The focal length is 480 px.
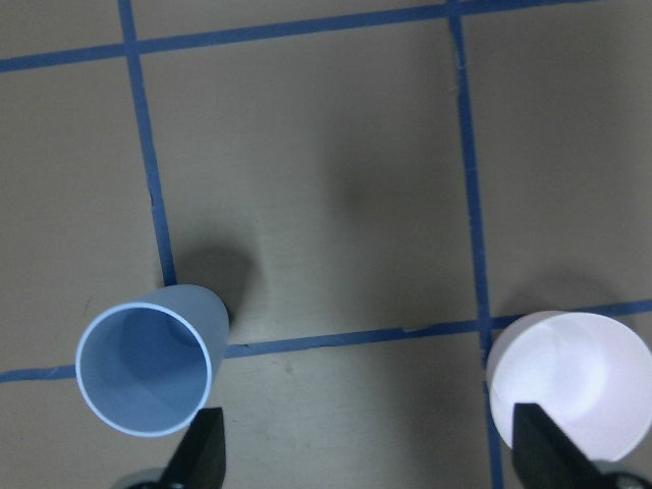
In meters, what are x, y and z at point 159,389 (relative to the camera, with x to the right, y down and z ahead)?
(-0.124, 0.103, 0.336)

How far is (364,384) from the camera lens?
0.40m

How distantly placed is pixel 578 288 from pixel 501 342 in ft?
0.25

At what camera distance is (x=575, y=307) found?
38.8 cm

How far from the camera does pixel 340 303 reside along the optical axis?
38.9cm

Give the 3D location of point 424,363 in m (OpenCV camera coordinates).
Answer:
(0.075, 0.100, 0.398)

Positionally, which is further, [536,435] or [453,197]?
[453,197]

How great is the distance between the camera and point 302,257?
0.38m

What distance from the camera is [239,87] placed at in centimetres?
35.9

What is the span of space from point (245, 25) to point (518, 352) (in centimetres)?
33.2

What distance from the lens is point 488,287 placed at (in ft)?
1.26

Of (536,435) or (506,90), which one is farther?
(506,90)

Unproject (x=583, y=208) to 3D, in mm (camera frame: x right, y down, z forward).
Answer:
(195, -28, 374)

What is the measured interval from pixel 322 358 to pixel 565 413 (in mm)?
207

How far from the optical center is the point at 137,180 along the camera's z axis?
37.2 cm

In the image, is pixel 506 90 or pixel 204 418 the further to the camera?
pixel 506 90

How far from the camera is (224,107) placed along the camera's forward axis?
1.187 ft

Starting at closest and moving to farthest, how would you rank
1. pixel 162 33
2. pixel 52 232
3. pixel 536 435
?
pixel 536 435 → pixel 162 33 → pixel 52 232

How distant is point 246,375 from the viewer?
15.76 inches

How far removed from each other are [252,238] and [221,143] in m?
0.08

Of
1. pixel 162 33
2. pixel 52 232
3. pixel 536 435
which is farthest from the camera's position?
pixel 52 232

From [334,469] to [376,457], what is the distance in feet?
0.12

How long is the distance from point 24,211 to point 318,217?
0.23 meters
